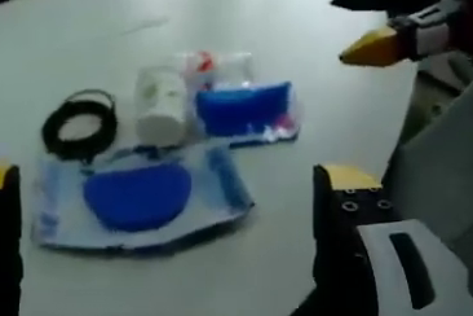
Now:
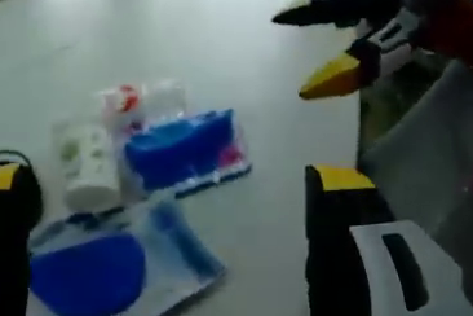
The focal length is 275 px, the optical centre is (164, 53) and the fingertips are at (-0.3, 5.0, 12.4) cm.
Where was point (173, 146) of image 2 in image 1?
[235, 102]
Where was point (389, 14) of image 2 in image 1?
[432, 1]
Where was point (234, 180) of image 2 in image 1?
[282, 142]
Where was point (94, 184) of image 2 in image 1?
[165, 114]
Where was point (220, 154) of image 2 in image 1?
[275, 119]
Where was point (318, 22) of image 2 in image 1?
[371, 9]
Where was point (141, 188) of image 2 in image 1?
[203, 131]
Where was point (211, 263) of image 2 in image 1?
[244, 198]
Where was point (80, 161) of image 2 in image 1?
[157, 98]
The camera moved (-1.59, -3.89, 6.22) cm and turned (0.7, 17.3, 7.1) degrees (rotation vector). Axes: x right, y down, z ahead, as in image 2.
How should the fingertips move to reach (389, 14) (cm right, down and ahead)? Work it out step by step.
In image 1: (432, 1)
Lens distortion: too large to triangulate
Depth ≈ 19.2 cm
Right of the camera ≈ 21.1 cm
Down from the camera ≈ -3.6 cm
Offset = (right, down, depth) - fingertips = (21.1, -3.6, 19.2) - (-0.3, 5.0, 12.4) = (21.4, -8.6, 6.8) cm
Between the fingers? no
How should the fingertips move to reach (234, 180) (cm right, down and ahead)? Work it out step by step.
In image 1: (282, 142)
Lens distortion: too large to triangulate
Depth ≈ 27.5 cm
Right of the camera ≈ 7.7 cm
Down from the camera ≈ 14.1 cm
Offset = (right, down, depth) - fingertips = (7.7, 14.1, 27.5) - (-0.3, 5.0, 12.4) = (8.0, 9.1, 15.1) cm
Between the fingers? no
